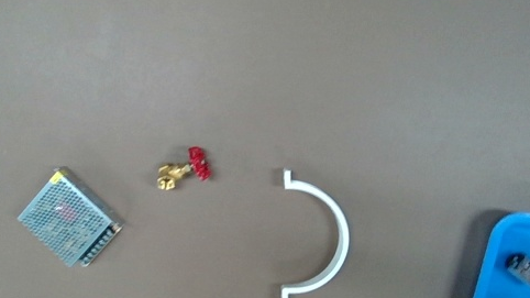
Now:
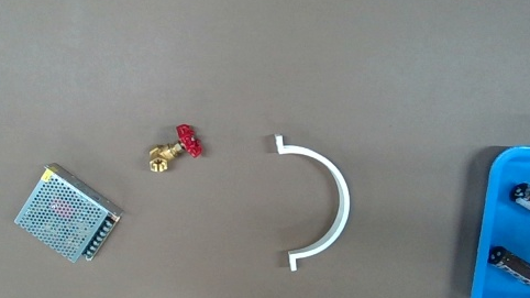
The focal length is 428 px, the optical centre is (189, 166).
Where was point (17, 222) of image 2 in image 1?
[20, 219]
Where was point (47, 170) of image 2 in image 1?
[57, 173]
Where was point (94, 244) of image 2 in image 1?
[92, 251]
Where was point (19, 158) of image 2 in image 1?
[31, 157]
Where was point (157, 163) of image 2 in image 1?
[165, 180]
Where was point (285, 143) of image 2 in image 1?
[292, 178]
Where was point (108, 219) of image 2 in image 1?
[109, 228]
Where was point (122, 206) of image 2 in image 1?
[125, 217]
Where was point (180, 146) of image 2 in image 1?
[190, 168]
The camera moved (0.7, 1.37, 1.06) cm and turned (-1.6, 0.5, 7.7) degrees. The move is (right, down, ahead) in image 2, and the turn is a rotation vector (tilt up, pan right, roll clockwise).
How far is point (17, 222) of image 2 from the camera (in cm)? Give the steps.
Match in image 1: (20, 219)
Lens distortion: small
Corrected for the turn = (20, 219) rotated by (1.6, -0.5, -7.7) degrees = (24, 229)
Disparity in x = 24 − 17 = 7 px, too small to triangulate
Depth ≈ 64.2 cm
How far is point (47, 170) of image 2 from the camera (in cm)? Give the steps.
Match in image 1: (57, 173)
Lens distortion: small
Corrected for the turn = (57, 173) rotated by (1.6, -0.5, -7.7) degrees = (54, 179)
Disparity in y = 179 − 170 = 9 px, too small to triangulate
Depth ≈ 61.5 cm
